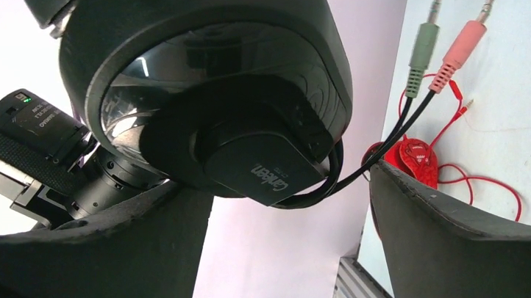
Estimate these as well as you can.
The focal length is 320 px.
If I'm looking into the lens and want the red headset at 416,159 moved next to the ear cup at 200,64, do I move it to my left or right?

right

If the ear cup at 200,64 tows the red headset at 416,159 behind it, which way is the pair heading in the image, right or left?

left

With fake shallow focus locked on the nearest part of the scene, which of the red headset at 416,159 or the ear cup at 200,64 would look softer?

the red headset

